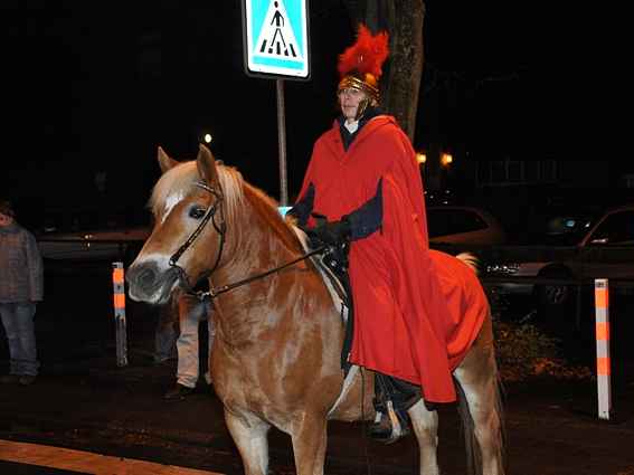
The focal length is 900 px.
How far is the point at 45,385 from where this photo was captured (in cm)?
1035

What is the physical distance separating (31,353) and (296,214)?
629 cm

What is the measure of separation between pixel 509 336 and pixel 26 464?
537 centimetres

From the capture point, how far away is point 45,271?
23.9 metres

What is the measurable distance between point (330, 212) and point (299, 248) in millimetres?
266

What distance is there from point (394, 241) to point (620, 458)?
10.2 ft

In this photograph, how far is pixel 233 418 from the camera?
4.81 m

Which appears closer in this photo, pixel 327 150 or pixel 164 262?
pixel 164 262

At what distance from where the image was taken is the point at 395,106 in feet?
33.9

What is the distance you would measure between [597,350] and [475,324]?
2.82 metres

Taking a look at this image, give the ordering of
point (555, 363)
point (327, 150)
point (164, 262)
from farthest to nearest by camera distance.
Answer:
point (555, 363), point (327, 150), point (164, 262)

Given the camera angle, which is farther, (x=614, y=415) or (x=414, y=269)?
(x=614, y=415)

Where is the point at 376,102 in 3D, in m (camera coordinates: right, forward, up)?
(0.34, 5.09, 0.77)

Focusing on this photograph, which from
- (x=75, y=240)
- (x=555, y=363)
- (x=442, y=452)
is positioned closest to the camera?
(x=442, y=452)

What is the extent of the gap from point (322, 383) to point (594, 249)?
414 inches

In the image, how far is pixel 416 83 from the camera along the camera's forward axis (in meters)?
10.3

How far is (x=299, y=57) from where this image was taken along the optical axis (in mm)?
7942

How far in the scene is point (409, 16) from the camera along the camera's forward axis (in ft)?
33.6

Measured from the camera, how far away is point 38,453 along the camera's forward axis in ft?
24.9

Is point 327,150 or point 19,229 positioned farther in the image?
point 19,229

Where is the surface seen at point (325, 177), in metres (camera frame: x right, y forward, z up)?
(0.05, 5.06, 0.34)

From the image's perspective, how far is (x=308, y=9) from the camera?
26.6 ft

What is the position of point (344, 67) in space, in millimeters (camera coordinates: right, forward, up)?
(159, 5093, 965)
